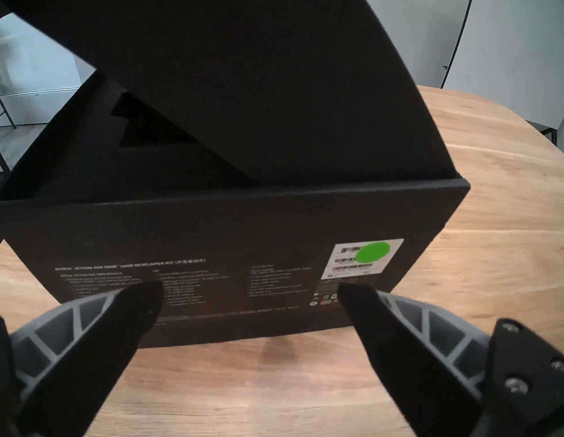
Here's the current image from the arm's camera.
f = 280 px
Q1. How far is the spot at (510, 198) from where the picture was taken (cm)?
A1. 39.2

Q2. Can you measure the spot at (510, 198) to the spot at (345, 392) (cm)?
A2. 38.7

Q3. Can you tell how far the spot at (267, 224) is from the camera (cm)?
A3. 12.0

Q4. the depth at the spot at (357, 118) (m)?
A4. 0.101

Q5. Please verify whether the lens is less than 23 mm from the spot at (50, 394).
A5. nope

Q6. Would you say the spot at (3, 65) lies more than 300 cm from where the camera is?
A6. nope

